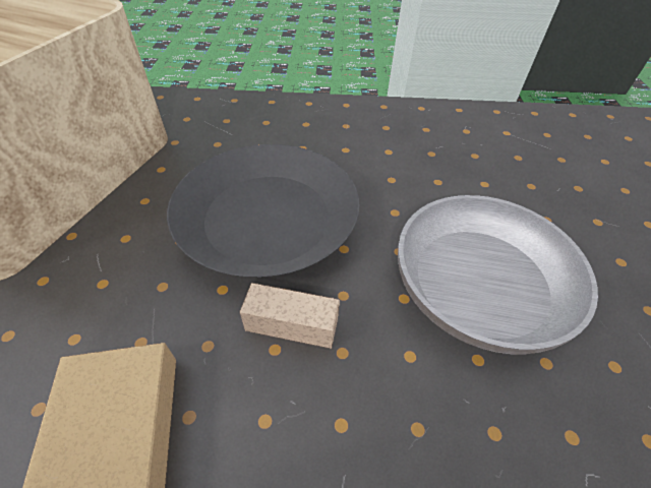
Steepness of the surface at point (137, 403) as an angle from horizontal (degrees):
0
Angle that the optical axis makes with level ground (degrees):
50
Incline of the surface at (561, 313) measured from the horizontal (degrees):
40
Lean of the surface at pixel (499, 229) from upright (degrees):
51
